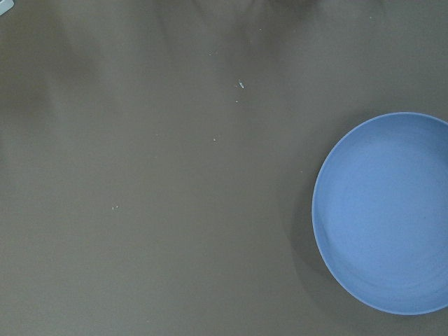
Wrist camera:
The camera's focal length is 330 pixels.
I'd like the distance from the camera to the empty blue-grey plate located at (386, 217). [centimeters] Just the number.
37.0
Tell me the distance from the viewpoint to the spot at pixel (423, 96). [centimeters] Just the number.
39.9
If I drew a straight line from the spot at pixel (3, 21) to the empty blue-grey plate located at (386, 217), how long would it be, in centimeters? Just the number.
48.5
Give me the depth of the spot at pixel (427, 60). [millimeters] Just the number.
402
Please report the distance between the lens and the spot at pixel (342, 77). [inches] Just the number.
15.4
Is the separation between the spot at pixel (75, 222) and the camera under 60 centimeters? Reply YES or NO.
YES
